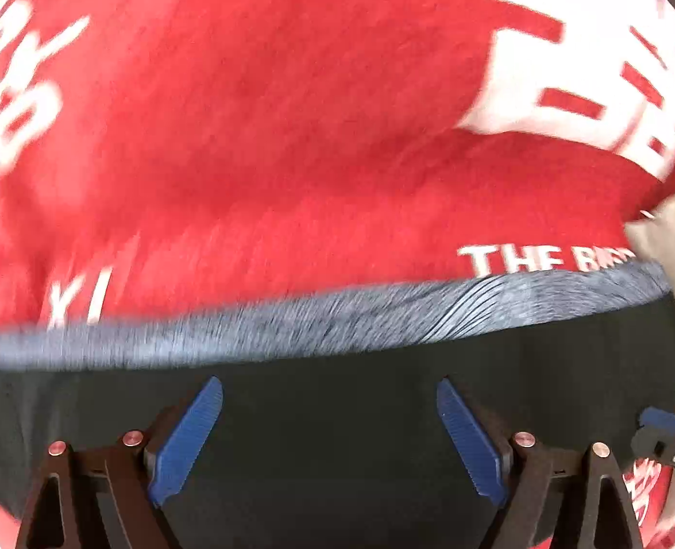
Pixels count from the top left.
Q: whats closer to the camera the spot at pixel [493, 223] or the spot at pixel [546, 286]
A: The spot at pixel [546, 286]
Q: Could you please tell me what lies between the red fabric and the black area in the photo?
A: A grey-blue patterned band lies between the red fabric and the black area.
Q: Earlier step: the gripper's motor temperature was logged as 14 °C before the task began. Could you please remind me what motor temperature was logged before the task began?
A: The logged motor temperature was 14 °C.
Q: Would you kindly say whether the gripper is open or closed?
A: The gripper is open, with its two blue-padded fingers apart.
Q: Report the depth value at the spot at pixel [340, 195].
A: 18.6 centimeters
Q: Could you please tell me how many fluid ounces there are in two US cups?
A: There are 16 US fluid ounces in two US cups.
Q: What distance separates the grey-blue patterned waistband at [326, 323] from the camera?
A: 14.6 centimeters
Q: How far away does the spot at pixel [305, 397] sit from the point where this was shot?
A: 13.1 centimeters
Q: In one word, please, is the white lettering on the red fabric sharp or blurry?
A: Blurry
